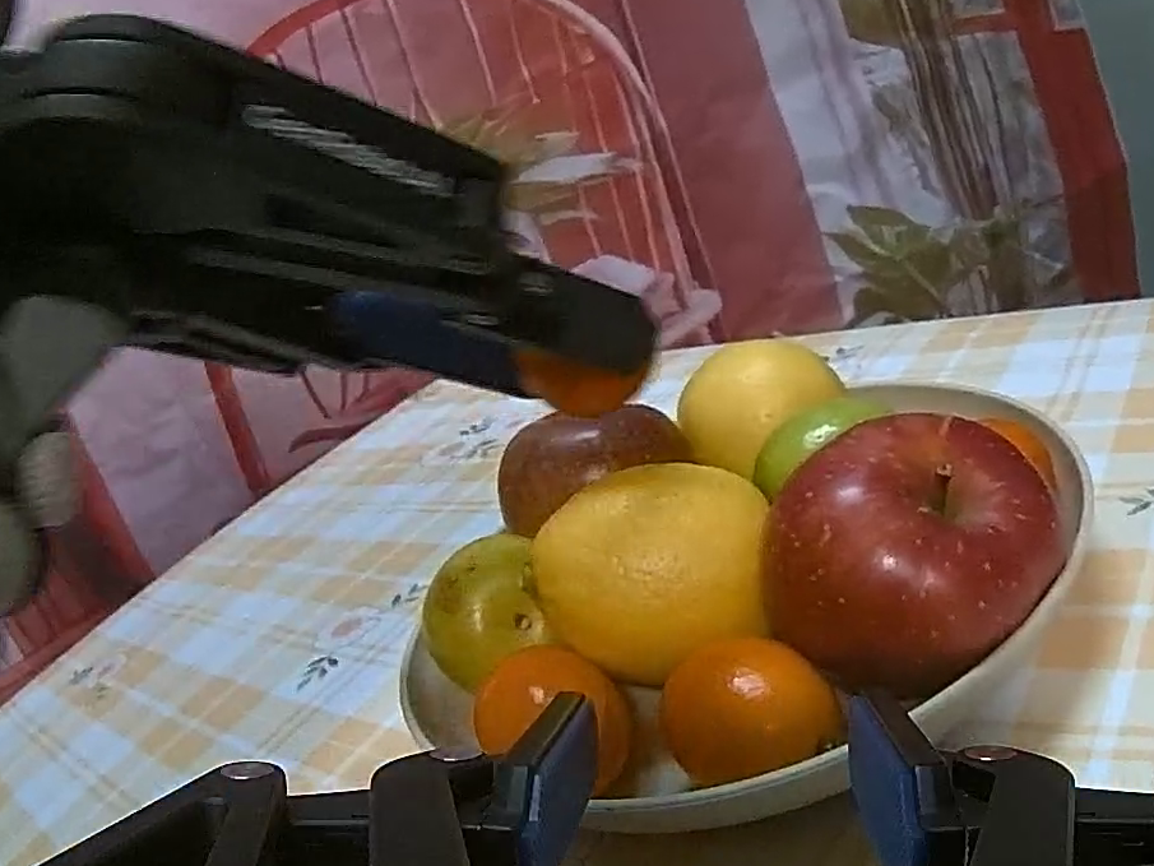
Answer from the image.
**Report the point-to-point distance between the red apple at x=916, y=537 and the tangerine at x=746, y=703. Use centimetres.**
4.7 cm

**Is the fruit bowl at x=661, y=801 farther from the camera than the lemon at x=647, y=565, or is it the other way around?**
the lemon

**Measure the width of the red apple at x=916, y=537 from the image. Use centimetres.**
5.8 cm

